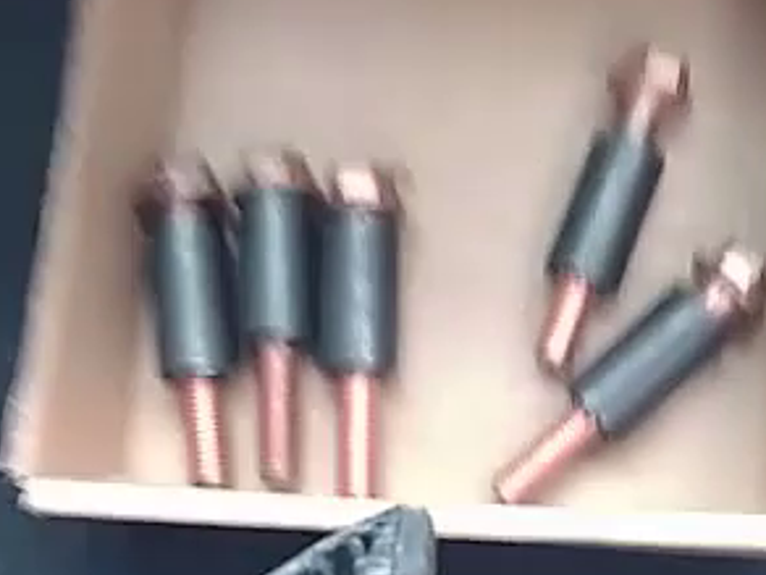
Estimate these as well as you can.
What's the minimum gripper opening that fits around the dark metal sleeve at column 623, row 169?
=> 1.7 centimetres
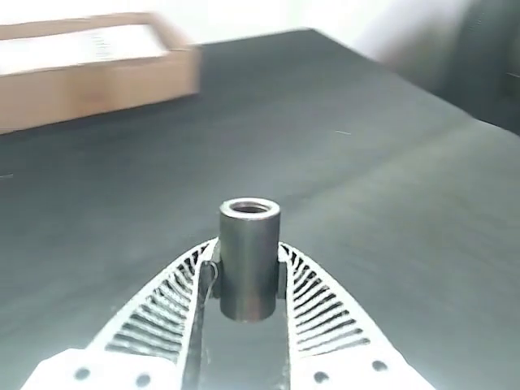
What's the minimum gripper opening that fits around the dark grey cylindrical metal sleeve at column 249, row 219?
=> 1.9 centimetres
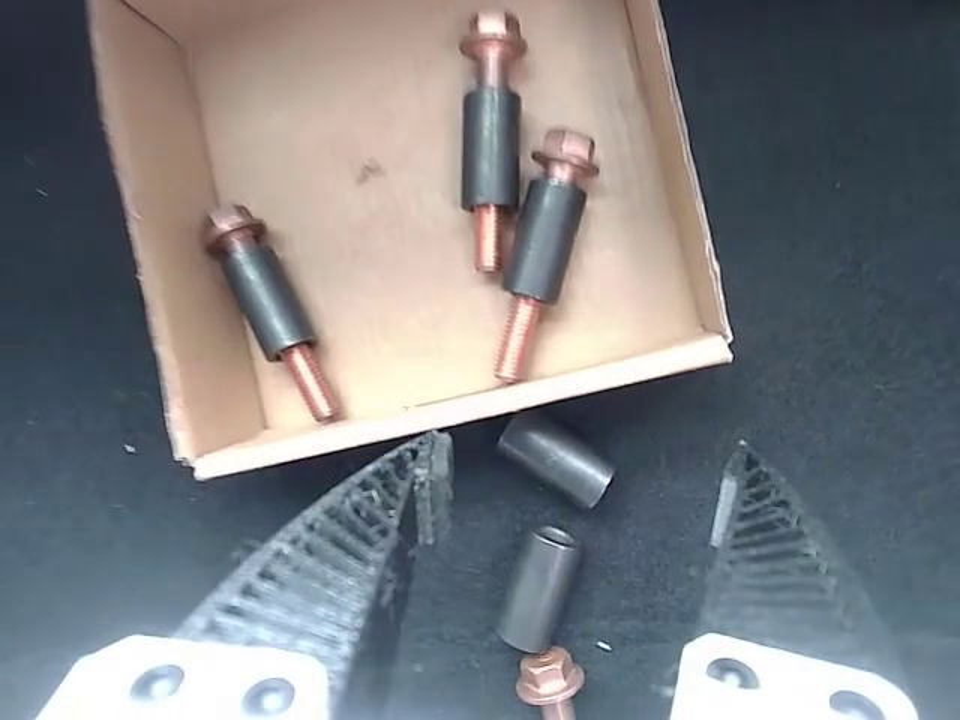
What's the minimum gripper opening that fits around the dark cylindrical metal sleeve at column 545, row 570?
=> 1.7 centimetres
